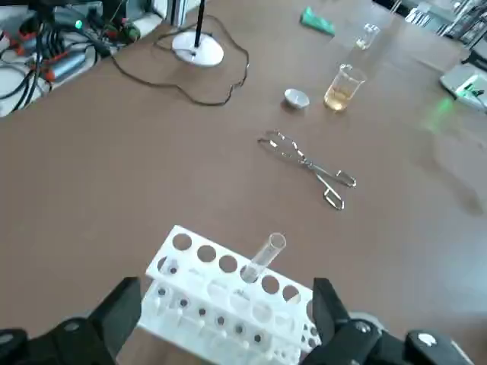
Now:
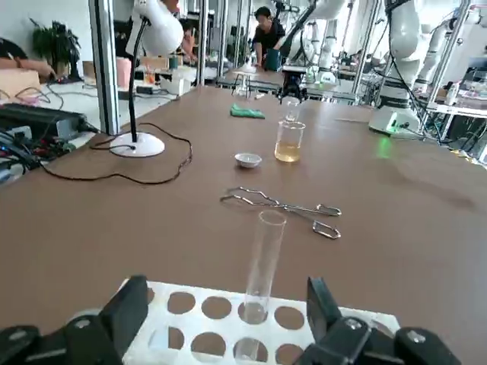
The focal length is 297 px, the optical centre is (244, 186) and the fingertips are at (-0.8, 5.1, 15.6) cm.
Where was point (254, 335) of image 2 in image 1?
[245, 289]
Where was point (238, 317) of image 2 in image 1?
[239, 274]
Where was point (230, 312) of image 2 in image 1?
[235, 269]
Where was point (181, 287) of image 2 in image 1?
[208, 241]
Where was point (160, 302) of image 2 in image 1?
[193, 249]
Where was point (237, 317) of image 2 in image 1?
[238, 274]
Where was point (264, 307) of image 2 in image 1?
[258, 272]
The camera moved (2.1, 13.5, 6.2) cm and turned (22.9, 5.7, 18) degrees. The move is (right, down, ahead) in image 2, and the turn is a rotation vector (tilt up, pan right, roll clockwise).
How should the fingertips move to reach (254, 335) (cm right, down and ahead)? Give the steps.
Match in image 1: (245, 289)
Lens distortion: small
With the camera's turn undone = (245, 289) rotated by (-22.9, -5.7, -18) degrees = (274, 449)
Parallax in y = 449 - 335 = 114 px
Pixels from centre = 449 - 186 = 263 px
Depth = (focal length * move down - pixels from centre * move ahead) / parallax = (297 * 13.5 - 263 * 6.2) / 114 = (4009.5 - 1630.6) / 114 = 2378.9 / 114 = 20.9 cm
Right of the camera = (x - centre x) * depth / focal length = (254 - 244) * 20.9 / 297 = 0.7 cm
Down from the camera = (y - centre y) * depth / focal length = (335 - 186) * 20.9 / 297 = 10.5 cm
Offset = (right, down, depth) - fingertips = (0.7, 10.5, 20.9) - (-0.8, 5.1, 15.6) = (1.5, 5.4, 5.3) cm
If I closed now, would that point be between the fingertips? no
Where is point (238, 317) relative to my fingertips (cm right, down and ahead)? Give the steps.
Match in image 1: (239, 274)
Lens distortion: small
With the camera's turn undone = (239, 274) rotated by (-22.9, -5.7, -18) degrees = (261, 430)
Parallax in y = 430 - 317 = 113 px
Pixels from centre = 430 - 186 = 244 px
Depth = (focal length * move down - pixels from centre * move ahead) / parallax = (297 * 13.5 - 244 * 6.2) / 113 = (4009.5 - 1512.8) / 113 = 2496.7 / 113 = 22.1 cm
Right of the camera = (x - centre x) * depth / focal length = (238 - 244) * 22.1 / 297 = -0.4 cm
Down from the camera = (y - centre y) * depth / focal length = (317 - 186) * 22.1 / 297 = 9.7 cm
Offset = (right, down, depth) - fingertips = (-0.4, 9.7, 22.1) - (-0.8, 5.1, 15.6) = (0.4, 4.6, 6.5) cm
If I closed now, would that point be between the fingertips? no
